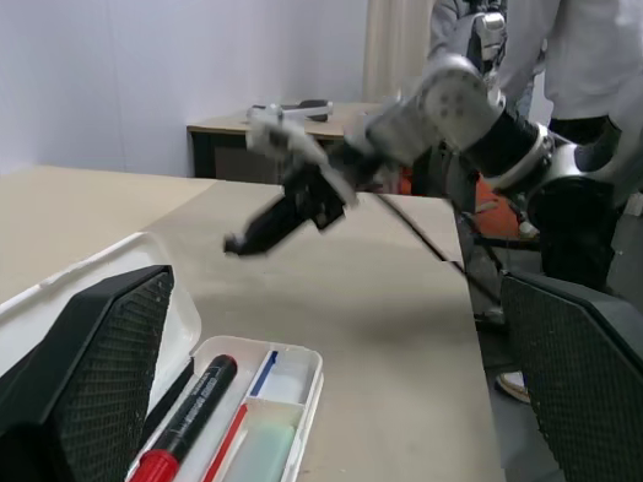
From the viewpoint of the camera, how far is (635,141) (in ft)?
1.17

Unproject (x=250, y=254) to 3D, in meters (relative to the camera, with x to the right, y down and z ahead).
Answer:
(-0.060, 0.012, 0.406)

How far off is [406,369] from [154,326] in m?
0.27

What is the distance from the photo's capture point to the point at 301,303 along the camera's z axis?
1.355 feet

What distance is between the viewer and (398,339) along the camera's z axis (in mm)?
371

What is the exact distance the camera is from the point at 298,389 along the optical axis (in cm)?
30.3

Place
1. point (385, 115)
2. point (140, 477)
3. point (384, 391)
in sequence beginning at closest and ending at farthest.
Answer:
point (140, 477)
point (384, 391)
point (385, 115)

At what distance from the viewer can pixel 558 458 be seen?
81 mm

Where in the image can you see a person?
(599, 31)

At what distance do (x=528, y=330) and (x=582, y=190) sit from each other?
0.33 metres

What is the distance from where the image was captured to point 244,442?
0.26 meters

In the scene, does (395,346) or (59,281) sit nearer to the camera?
(59,281)

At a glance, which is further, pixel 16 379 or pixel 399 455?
pixel 399 455

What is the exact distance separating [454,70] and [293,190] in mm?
148

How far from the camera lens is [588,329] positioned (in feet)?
0.24

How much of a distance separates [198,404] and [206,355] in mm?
58

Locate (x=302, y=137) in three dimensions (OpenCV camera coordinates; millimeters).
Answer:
(-16, -82, 389)

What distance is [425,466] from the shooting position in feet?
0.83
